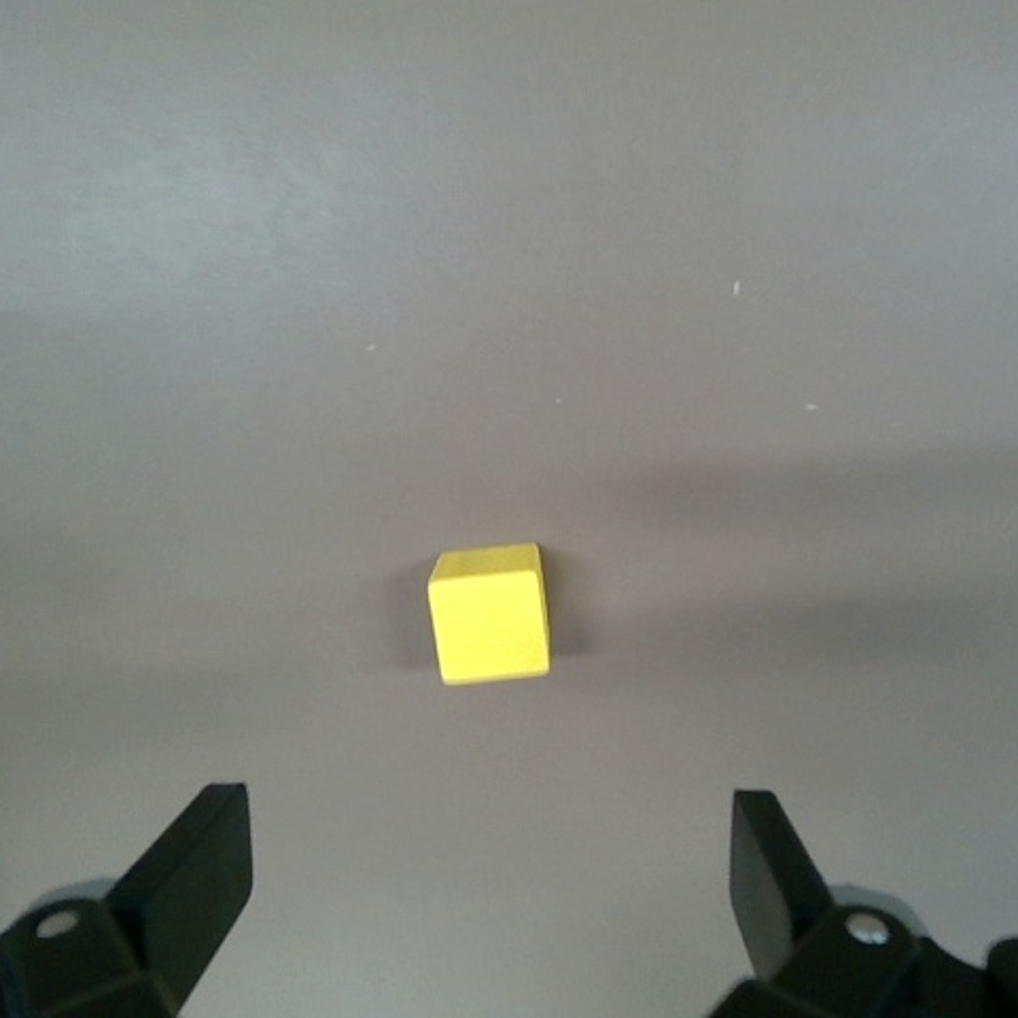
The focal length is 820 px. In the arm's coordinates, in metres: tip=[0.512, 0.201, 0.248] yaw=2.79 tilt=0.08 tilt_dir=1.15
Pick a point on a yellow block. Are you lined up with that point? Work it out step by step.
Yellow block: pixel (488, 603)
Where the gripper would land: (528, 533)
Offset right in the picture ≈ -0.017 m
Offset up in the picture ≈ -0.020 m
Picture right, in the arm's axes = (cos(yaw), sin(yaw)) = (cos(2.79), sin(2.79)) = (-0.939, 0.344)
Picture up, in the arm's axes = (-sin(yaw), cos(yaw)) = (-0.344, -0.939)
Move = offset right × picture right + offset up × picture up = -0.017 × (-0.939, 0.344) + (-0.020) × (-0.344, -0.939) = (0.023, 0.013) m
New position = tip + move = (0.512, 0.201) + (0.023, 0.013) = (0.535, 0.214) m
Distance to move = √(0.023² + 0.013²) = 0.026 m
Lined up (within 0.02 m)? 0.026 ≥ 0.02, so no
